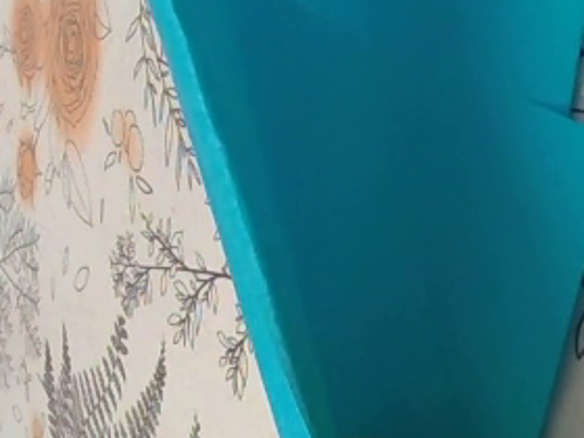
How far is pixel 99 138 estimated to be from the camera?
188mm

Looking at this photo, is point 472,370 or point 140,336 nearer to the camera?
point 472,370

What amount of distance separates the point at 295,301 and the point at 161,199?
0.081 metres

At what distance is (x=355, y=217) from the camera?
0.083 meters

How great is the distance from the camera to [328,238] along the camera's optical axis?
0.272 feet

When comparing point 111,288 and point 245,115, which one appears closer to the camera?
point 245,115

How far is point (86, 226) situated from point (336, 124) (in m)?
0.132

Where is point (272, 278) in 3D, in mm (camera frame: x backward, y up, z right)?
(-84, -6, -2)

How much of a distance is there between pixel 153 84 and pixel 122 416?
76 millimetres

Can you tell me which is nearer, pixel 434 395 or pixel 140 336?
pixel 434 395

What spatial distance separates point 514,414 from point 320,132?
0.111ft

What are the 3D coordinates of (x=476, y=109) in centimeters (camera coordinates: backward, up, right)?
(-7.8, 1.1, 1.8)

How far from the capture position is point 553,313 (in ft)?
0.251

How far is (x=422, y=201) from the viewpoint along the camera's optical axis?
8.2cm

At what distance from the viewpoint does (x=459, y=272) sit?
3.24 inches

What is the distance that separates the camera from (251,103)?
79 millimetres

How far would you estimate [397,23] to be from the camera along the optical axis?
78mm

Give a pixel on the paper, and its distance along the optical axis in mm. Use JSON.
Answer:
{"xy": [401, 65], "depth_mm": 79}
